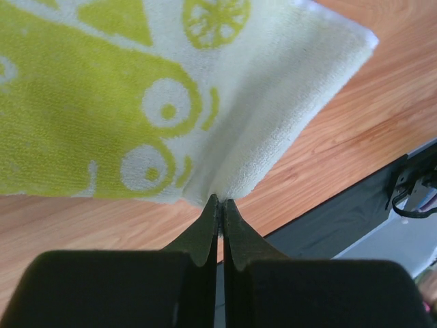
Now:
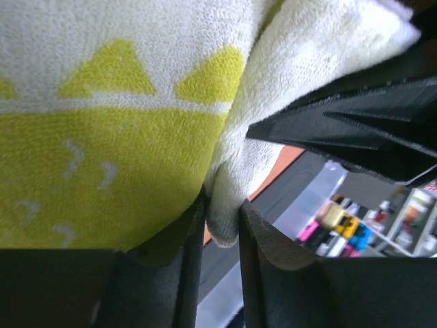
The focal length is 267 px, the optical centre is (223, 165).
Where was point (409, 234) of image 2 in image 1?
out of view
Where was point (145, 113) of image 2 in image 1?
moved
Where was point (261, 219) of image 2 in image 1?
on the gripper
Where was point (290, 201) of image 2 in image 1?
[339, 247]
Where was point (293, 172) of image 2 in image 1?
[332, 212]
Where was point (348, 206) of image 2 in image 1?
out of view
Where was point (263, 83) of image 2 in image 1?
moved
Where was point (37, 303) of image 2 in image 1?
on the gripper
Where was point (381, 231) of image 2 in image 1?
out of view
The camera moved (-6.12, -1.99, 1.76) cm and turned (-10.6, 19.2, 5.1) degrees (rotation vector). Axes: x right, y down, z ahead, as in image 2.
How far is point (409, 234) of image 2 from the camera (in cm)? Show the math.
Same point in image 1: out of view, so can't triangulate
Depth by eye ≈ 351.3 cm
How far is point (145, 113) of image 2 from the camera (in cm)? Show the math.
Same point in image 1: it moved, so can't triangulate
Depth by eye ≈ 8.1 cm
